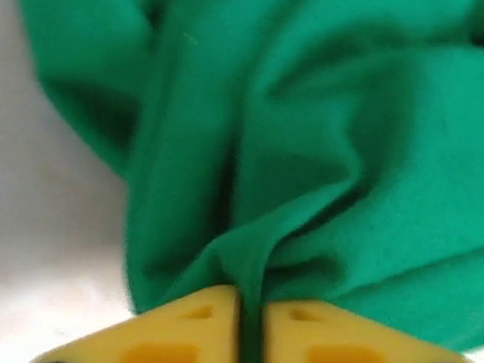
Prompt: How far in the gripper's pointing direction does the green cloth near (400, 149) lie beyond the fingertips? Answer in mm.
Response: 25 millimeters

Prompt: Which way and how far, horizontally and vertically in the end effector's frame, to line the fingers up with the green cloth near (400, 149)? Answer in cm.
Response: 3.1 centimeters to the right, 2.1 centimeters up

